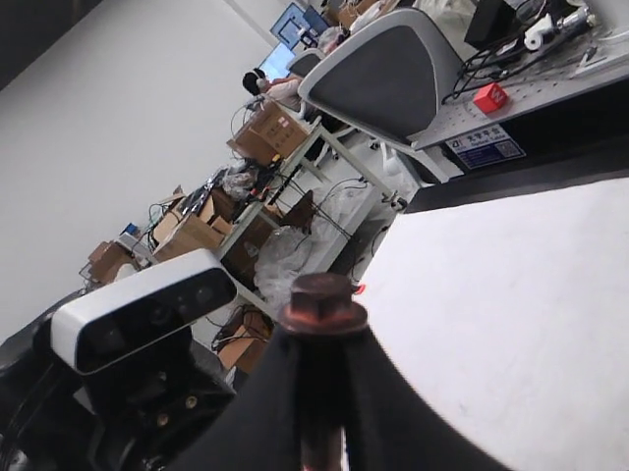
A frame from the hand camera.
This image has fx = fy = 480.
Input: Depth-wise, the bolt at 323,299 or the point at 505,413: which comes first?
Output: The bolt at 323,299.
Input: Estimate the true distance between the bolt at 323,299 and the point at 505,413. Report lengths in centimetres.
Output: 38cm.
Input: how much behind the point at 422,215 is the point at 85,89
Report lengths in centimetres.
Output: 260cm.
Input: In this picture, how far from the camera is the point at 67,267 (centimetres)?
Output: 330cm.
